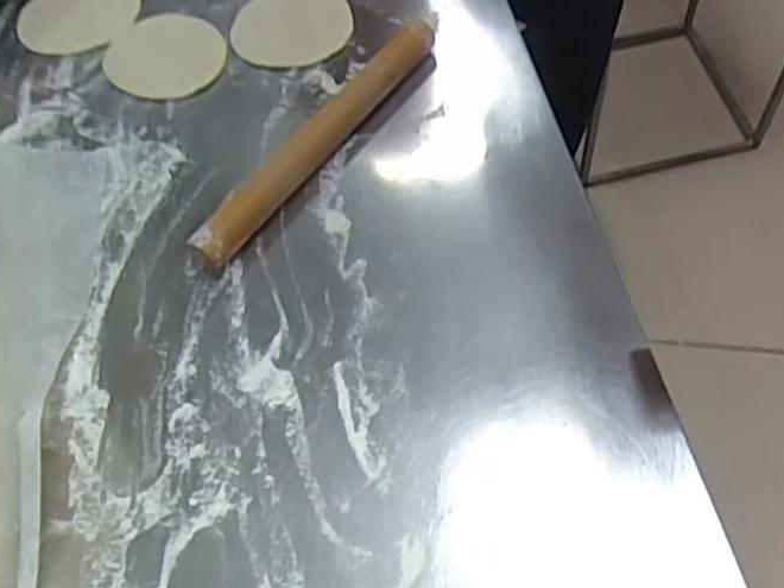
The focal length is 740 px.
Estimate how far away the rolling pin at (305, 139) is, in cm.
64.3
